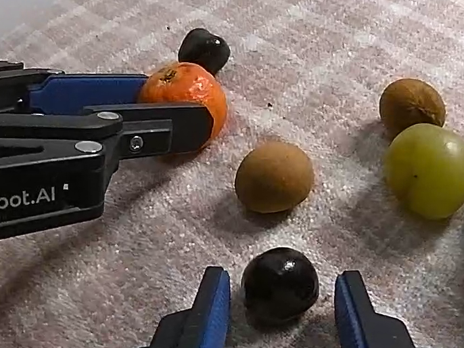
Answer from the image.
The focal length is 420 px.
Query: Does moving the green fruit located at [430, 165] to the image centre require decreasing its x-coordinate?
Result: Yes
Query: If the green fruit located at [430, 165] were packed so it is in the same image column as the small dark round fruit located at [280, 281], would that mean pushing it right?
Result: No
